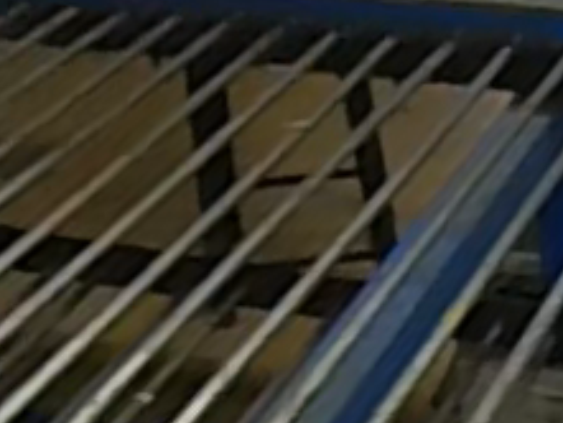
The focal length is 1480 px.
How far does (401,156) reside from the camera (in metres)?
1.16

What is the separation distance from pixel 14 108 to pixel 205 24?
0.18 m

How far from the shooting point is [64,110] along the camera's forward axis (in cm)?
130.1

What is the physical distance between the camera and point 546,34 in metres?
1.26

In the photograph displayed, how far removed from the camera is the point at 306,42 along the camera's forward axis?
1.31m

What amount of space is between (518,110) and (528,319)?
0.29m

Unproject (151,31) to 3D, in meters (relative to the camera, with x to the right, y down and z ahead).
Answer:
(-0.114, -0.161, 1.374)

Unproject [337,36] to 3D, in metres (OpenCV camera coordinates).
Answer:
(0.050, -0.152, 1.304)

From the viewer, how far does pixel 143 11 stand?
1.41 meters

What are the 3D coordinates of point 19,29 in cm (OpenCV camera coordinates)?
(-23.7, -16.7, 142.6)

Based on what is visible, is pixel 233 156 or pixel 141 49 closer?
pixel 233 156

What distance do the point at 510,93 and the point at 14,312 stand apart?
431mm

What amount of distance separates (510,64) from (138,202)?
32.6 cm

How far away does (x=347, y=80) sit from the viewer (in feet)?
4.12

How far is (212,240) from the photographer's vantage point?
111.1cm

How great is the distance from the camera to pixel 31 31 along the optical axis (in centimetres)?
141.9

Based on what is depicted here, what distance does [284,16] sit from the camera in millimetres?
1338

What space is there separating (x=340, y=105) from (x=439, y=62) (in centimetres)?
9.5

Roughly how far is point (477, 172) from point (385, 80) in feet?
0.50
